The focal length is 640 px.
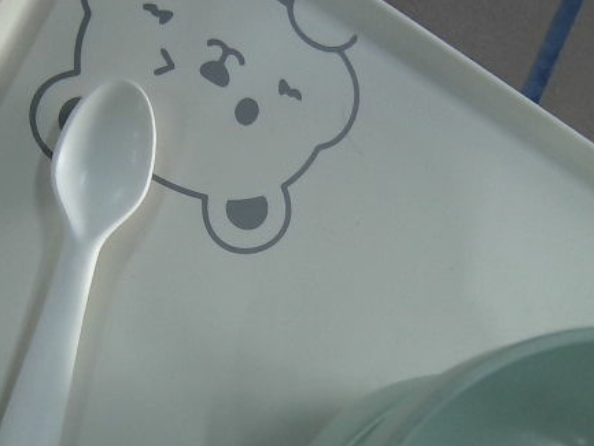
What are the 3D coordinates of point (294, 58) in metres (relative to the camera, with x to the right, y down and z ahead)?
(-0.001, -0.063, 0.250)

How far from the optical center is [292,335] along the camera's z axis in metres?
0.248

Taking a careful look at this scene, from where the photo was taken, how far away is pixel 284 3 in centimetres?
24.8

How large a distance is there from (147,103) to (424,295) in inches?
5.31

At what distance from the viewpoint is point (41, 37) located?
0.220 meters

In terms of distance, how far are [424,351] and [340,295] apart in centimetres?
4.5

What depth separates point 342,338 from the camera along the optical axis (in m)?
0.255

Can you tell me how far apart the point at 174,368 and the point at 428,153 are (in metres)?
0.134

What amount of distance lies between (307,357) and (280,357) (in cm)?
1.1

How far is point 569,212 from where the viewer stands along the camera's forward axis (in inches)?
11.43

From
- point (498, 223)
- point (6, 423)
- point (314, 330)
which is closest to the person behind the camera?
point (6, 423)

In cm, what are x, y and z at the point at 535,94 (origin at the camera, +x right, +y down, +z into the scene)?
(10.3, -5.6, 28.6)

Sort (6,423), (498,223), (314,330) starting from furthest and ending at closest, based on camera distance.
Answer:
(498,223) > (314,330) > (6,423)

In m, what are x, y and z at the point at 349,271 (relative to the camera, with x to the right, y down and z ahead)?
(0.021, 0.019, 0.256)

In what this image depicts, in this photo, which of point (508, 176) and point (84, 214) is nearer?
point (84, 214)

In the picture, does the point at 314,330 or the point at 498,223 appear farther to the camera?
the point at 498,223

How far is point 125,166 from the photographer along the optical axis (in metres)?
0.221

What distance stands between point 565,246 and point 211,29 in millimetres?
179

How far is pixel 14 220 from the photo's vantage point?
0.709 ft

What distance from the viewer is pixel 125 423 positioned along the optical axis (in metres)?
0.227

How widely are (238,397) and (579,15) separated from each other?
0.222 m

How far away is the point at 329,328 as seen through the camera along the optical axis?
25.4cm

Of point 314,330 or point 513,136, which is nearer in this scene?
point 314,330
